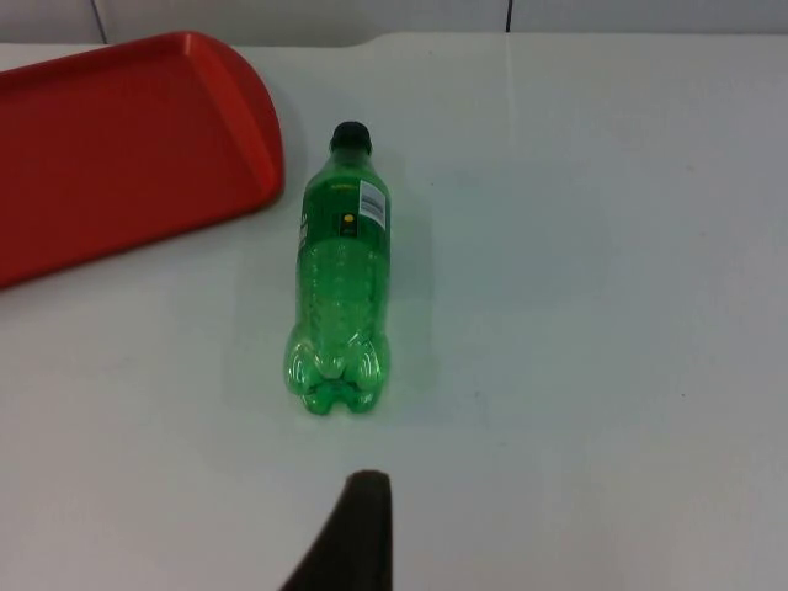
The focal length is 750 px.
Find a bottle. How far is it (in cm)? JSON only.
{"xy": [337, 345], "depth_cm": 42.7}
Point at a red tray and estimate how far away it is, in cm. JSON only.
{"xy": [145, 140], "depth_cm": 62.2}
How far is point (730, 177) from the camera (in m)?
0.590
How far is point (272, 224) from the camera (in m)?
0.563
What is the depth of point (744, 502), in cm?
41.9
